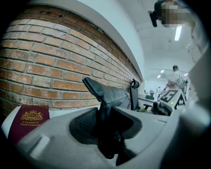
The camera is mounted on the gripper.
The dark bag at 107,94 appears at a camera distance of 11.0 cm.
Between the surface at 59,79 and the surface at 121,65, the object deeper in the scene is the surface at 121,65.
The range from the camera to the surface at 146,65 is 163.0 cm.
The surface at 106,66 appears at a camera distance of 45.0 cm.
From the camera's viewpoint, the closer of the surface at 72,81 and the surface at 108,57 is the surface at 72,81.
The real-world distance between the surface at 121,65 and the surface at 72,81 is approximately 59.5 cm.
